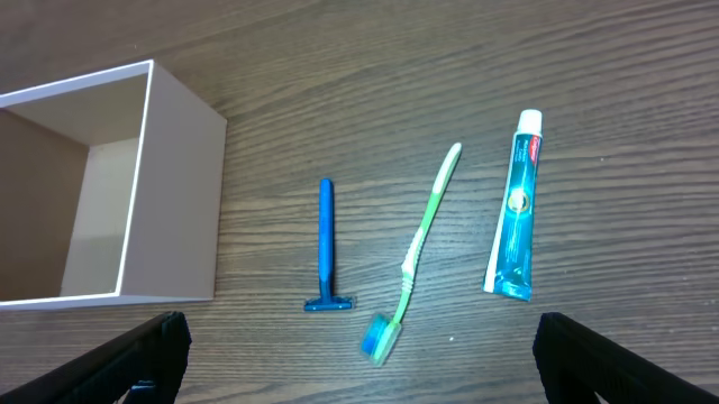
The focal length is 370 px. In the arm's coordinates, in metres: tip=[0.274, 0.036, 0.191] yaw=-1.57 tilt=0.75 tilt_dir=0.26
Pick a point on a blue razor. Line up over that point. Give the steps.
Blue razor: pixel (330, 302)
Where the gripper would land: (416, 318)
Gap right in the picture ≈ -0.066 m
Gap up in the picture ≈ 0.011 m
Picture right, in the arm's axes = (cos(yaw), sin(yaw)) = (cos(-1.57), sin(-1.57)) = (0.001, -1.000)
Picture up, in the arm's axes = (-sin(yaw), cos(yaw)) = (1.000, 0.001)
Move = gap right · picture right + gap up · picture up = -0.066 · (0.001, -1.000) + 0.011 · (1.000, 0.001) = (0.011, 0.066) m
Goal = tip + move = (0.274, 0.036) + (0.011, 0.066) = (0.285, 0.102) m
Distance to move = √(0.011² + 0.066²) = 0.067 m
Lined up already (within 0.02 m)? 0.067 ≥ 0.02, so no
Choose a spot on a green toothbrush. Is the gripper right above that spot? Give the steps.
Green toothbrush: pixel (383, 330)
Where the gripper would land: (416, 318)
Gap right in the picture ≈ -0.024 m
Gap up in the picture ≈ -0.009 m
Picture right, in the arm's axes = (cos(yaw), sin(yaw)) = (cos(-1.57), sin(-1.57)) = (0.001, -1.000)
Picture up, in the arm's axes = (-sin(yaw), cos(yaw)) = (1.000, 0.001)
Move = gap right · picture right + gap up · picture up = -0.024 · (0.001, -1.000) + (-0.009) · (1.000, 0.001) = (-0.009, 0.024) m
Goal = tip + move = (0.274, 0.036) + (-0.009, 0.024) = (0.265, 0.060) m
Distance to move = √((-0.009)² + 0.024²) = 0.026 m
Lined up (within 0.02 m)? 0.026 ≥ 0.02, so no
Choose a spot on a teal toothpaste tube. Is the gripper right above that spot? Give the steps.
Teal toothpaste tube: pixel (508, 278)
Where the gripper would land: (416, 318)
Gap right in the picture ≈ 0.069 m
Gap up in the picture ≈ 0.028 m
Picture right, in the arm's axes = (cos(yaw), sin(yaw)) = (cos(-1.57), sin(-1.57)) = (0.001, -1.000)
Picture up, in the arm's axes = (-sin(yaw), cos(yaw)) = (1.000, 0.001)
Move = gap right · picture right + gap up · picture up = 0.069 · (0.001, -1.000) + 0.028 · (1.000, 0.001) = (0.028, -0.069) m
Goal = tip + move = (0.274, 0.036) + (0.028, -0.069) = (0.302, -0.033) m
Distance to move = √(0.028² + (-0.069)²) = 0.074 m
Lined up (within 0.02 m)? 0.074 ≥ 0.02, so no
